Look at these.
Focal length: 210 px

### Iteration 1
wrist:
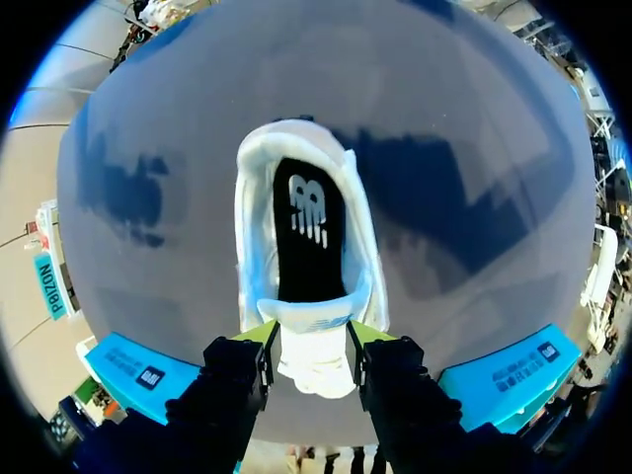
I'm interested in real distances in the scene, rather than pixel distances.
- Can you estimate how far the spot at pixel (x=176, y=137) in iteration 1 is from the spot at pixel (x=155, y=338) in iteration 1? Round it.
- Roughly 0.36 m.

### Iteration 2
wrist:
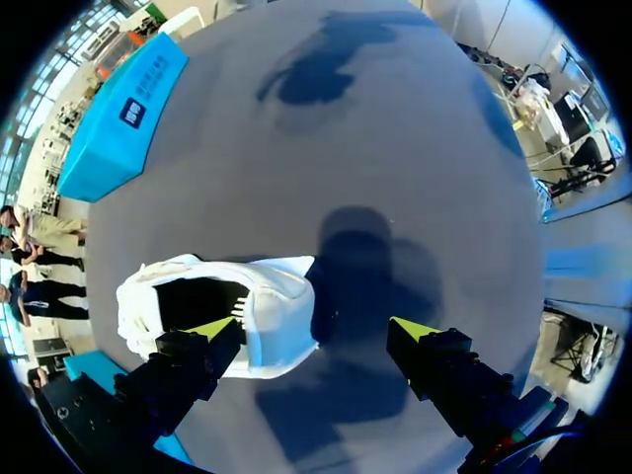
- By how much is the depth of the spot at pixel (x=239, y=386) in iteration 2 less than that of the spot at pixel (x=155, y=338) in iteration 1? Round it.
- 0.09 m.
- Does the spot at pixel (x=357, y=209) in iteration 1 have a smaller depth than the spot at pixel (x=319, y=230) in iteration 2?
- Yes.

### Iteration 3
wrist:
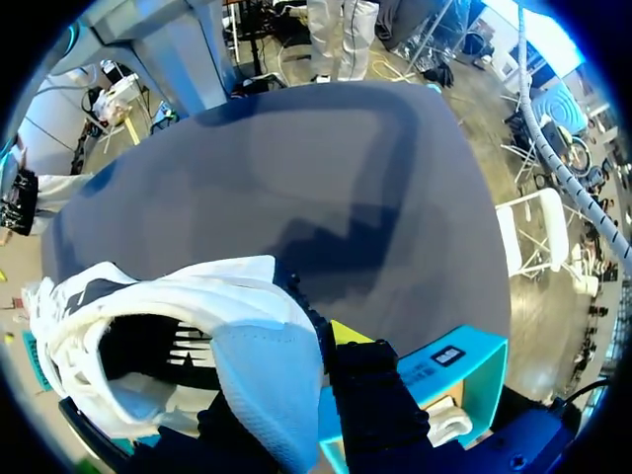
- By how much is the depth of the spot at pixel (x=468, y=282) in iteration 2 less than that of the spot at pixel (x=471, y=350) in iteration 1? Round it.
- 0.06 m.
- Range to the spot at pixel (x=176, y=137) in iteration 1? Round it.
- Roughly 0.20 m.
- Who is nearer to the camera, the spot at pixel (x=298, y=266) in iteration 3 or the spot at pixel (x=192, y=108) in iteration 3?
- The spot at pixel (x=298, y=266) in iteration 3.
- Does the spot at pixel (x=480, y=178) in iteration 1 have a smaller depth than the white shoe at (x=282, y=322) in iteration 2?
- No.
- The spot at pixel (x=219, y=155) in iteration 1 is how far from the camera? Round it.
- Roughly 0.20 m.
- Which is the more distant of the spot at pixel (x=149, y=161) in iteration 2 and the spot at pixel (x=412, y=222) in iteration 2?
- The spot at pixel (x=149, y=161) in iteration 2.
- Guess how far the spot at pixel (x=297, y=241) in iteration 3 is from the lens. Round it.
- Roughly 0.36 m.
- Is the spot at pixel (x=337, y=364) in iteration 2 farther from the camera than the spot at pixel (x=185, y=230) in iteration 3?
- No.
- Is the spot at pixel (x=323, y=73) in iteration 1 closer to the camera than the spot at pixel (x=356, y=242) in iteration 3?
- Yes.
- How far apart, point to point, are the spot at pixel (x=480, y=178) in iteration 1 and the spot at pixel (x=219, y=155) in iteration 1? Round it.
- Roughly 0.30 m.
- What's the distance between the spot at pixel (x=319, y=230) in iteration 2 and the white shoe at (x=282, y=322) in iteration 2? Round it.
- Roughly 0.12 m.
